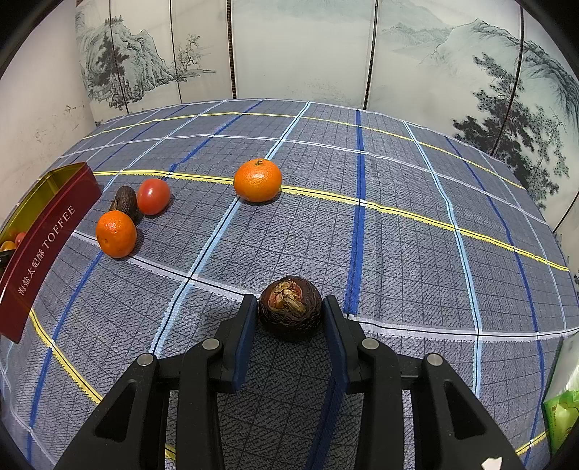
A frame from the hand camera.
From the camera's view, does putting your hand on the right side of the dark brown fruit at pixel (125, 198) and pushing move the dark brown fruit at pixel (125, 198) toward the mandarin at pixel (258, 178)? no
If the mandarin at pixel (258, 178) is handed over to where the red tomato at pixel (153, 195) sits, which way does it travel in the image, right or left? left
